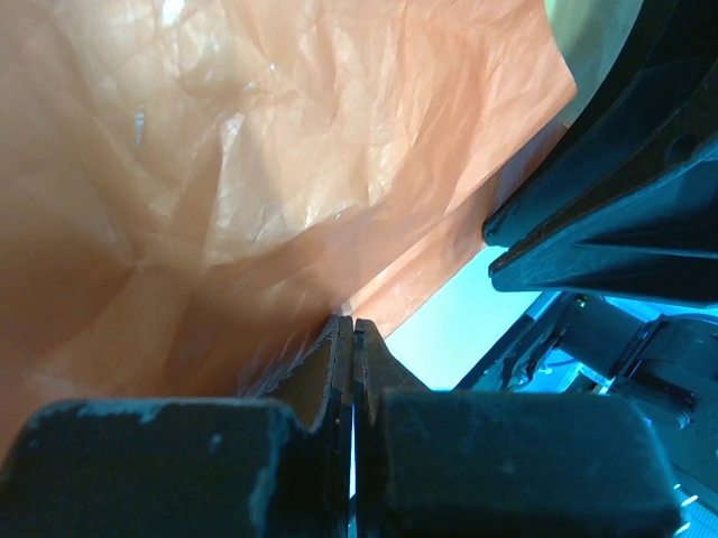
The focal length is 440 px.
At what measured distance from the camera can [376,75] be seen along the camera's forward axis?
10.6 cm

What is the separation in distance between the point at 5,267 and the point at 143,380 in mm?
38

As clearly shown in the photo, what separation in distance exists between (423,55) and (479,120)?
0.128ft

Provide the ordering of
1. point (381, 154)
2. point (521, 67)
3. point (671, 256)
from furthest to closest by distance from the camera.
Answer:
point (671, 256), point (521, 67), point (381, 154)

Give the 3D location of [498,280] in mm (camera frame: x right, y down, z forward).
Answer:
(56, 4, 179)

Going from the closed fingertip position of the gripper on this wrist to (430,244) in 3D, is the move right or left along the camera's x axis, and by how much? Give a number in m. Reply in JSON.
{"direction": "right", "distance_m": 0.031}

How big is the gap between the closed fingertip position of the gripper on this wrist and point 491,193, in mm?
87

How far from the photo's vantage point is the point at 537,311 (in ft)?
1.248

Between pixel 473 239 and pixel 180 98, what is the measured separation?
0.150 meters

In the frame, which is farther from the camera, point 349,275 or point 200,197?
point 349,275

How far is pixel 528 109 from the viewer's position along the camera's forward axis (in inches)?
6.28

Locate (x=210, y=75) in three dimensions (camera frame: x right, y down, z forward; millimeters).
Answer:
(-27, -35, 79)

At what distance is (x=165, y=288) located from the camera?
93 millimetres

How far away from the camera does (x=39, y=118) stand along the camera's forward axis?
2.54 inches

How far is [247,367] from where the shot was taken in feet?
0.395

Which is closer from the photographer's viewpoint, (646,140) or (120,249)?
(120,249)

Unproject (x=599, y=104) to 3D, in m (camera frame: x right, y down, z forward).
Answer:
(0.090, -0.063, 0.164)

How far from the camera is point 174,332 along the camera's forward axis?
0.323 ft

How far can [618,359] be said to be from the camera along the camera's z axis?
385mm

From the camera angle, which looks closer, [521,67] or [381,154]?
[381,154]

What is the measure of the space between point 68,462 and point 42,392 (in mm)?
66

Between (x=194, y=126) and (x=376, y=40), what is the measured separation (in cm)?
4.8

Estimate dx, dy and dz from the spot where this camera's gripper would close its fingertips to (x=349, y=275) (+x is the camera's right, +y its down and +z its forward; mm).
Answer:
(0, -17, -13)

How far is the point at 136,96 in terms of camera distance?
7.2cm

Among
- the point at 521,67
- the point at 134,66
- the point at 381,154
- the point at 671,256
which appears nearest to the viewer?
the point at 134,66

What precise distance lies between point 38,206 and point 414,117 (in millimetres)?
90

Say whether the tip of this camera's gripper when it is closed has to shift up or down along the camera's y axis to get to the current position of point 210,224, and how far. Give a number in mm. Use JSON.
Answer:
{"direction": "up", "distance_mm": 28}
